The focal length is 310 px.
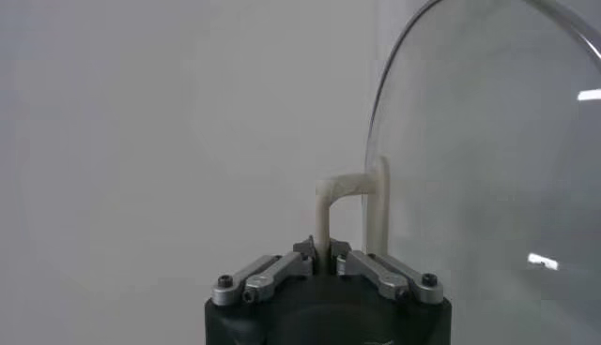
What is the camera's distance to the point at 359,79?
51.2 centimetres

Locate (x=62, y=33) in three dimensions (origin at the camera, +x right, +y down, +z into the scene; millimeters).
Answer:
(-393, -231, 502)

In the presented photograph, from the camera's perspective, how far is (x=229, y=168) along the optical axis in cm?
51.6

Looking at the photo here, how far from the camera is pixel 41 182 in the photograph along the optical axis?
1.675 ft

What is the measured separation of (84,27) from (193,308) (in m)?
0.502

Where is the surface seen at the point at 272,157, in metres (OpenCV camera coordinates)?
(-0.049, -0.028, 0.517)

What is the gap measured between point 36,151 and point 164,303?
33.2 cm

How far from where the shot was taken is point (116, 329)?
0.524 meters

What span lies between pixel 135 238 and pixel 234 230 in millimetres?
167

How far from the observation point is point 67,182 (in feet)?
1.678

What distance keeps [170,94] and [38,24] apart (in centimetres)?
24.4

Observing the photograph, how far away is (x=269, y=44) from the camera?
507 millimetres

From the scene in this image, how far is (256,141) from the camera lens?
0.515 metres

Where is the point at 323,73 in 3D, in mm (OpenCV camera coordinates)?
(36, -166, 510)

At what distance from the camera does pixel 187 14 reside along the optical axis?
1.649ft

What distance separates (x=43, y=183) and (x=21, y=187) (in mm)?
37

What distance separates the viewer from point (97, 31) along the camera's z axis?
1.647 ft

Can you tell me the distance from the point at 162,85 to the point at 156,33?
3.39 inches
